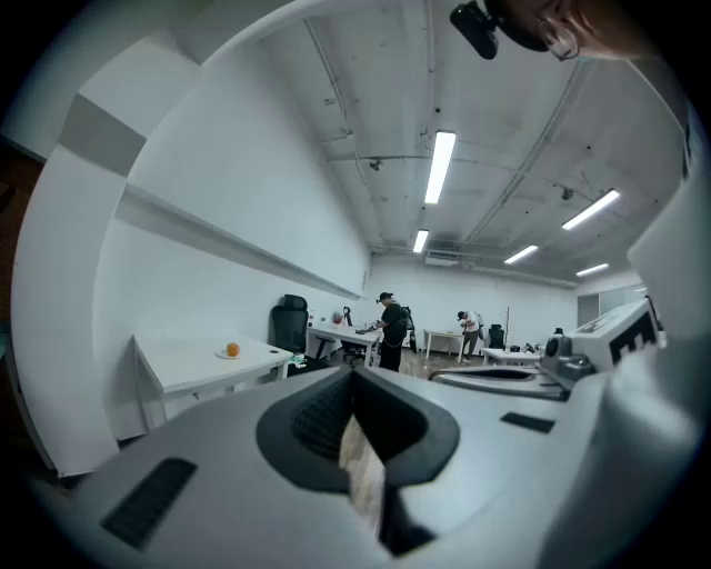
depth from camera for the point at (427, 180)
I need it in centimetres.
Approximately 230.1cm.
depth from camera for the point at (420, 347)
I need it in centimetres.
Around 445.9cm.
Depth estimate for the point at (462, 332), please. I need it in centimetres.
Estimated at 393.4cm.
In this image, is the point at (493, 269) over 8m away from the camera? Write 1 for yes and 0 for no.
0
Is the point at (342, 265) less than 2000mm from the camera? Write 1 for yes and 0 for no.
0
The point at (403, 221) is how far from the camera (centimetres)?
About 355.4cm from the camera.
